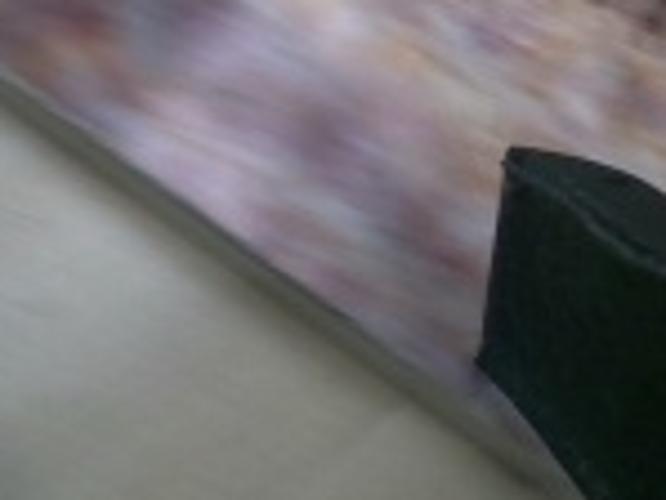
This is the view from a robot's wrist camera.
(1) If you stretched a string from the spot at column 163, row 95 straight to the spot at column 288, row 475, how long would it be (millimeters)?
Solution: 55 mm
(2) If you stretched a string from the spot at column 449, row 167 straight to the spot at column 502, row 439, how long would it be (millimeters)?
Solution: 38 mm
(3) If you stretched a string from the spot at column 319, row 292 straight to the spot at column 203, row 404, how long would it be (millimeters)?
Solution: 22 mm
